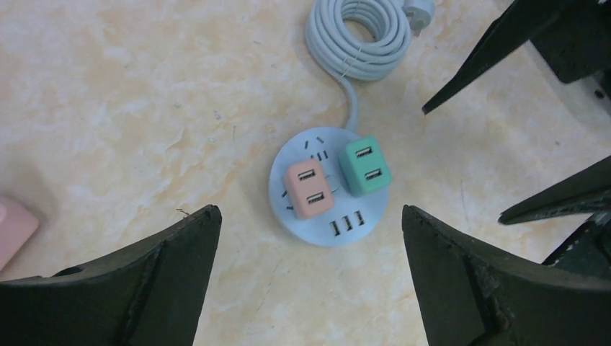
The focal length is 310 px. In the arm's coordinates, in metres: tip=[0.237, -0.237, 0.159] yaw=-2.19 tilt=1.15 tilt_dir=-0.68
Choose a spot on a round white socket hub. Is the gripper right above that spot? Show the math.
Round white socket hub: at (355, 214)
Spot straight below the gripper: (292, 234)
Offset right in the picture ≈ 0.056 m
Offset up in the picture ≈ 0.018 m
Picture right, in the arm's axes = (cos(yaw), sin(yaw)) = (cos(-2.19), sin(-2.19)) = (-0.580, -0.814)
Picture up, in the arm's axes = (-sin(yaw), cos(yaw)) = (0.814, -0.580)
Move = offset right * picture right + offset up * picture up = 0.056 * (-0.580, -0.814) + 0.018 * (0.814, -0.580) = (-0.018, -0.056) m
Target = tip + move = (0.237, -0.237) + (-0.018, -0.056) = (0.219, -0.293) m
Length of the move = sqrt((-0.018)^2 + (-0.056)^2) = 0.059 m
Lined up (within 0.02 m)? 0.059 >= 0.02, so no
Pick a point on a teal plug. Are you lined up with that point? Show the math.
Teal plug: at (365, 169)
Spot straight below the gripper: (292, 234)
Offset right in the picture ≈ 0.049 m
Offset up in the picture ≈ 0.043 m
Picture right, in the arm's axes = (cos(yaw), sin(yaw)) = (cos(-2.19), sin(-2.19)) = (-0.580, -0.814)
Picture up, in the arm's axes = (-sin(yaw), cos(yaw)) = (0.814, -0.580)
Move = offset right * picture right + offset up * picture up = 0.049 * (-0.580, -0.814) + 0.043 * (0.814, -0.580) = (0.007, -0.065) m
Target = tip + move = (0.237, -0.237) + (0.007, -0.065) = (0.244, -0.302) m
Length of the move = sqrt(0.007^2 + (-0.065)^2) = 0.065 m
Lined up (within 0.02 m)? 0.065 >= 0.02, so no
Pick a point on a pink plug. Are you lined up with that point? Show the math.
Pink plug: at (18, 220)
Spot straight below the gripper: (292, 234)
Offset right in the picture ≈ -0.205 m
Offset up in the picture ≈ 0.006 m
Picture right, in the arm's axes = (cos(yaw), sin(yaw)) = (cos(-2.19), sin(-2.19)) = (-0.580, -0.814)
Picture up, in the arm's axes = (-sin(yaw), cos(yaw)) = (0.814, -0.580)
Move = offset right * picture right + offset up * picture up = -0.205 * (-0.580, -0.814) + 0.006 * (0.814, -0.580) = (0.124, 0.163) m
Target = tip + move = (0.237, -0.237) + (0.124, 0.163) = (0.361, -0.074) m
Length of the move = sqrt(0.124^2 + 0.163^2) = 0.205 m
Lined up (within 0.02 m)? 0.205 >= 0.02, so no
